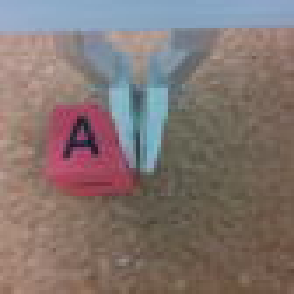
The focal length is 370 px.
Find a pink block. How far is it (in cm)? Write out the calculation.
Location: (85, 159)
Opposite edges: (52, 153), (118, 146)
Size in pixels = √((118 - 52)² + (153 - 146)²) = 66 px
Actual size ≈ 2.9 cm
Depth = focal length · actual size / size in pixels = 370 · 2.9 / 66 = 16.3 cm
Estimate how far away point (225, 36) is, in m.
0.234
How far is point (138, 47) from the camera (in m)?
0.236
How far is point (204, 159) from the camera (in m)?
0.200
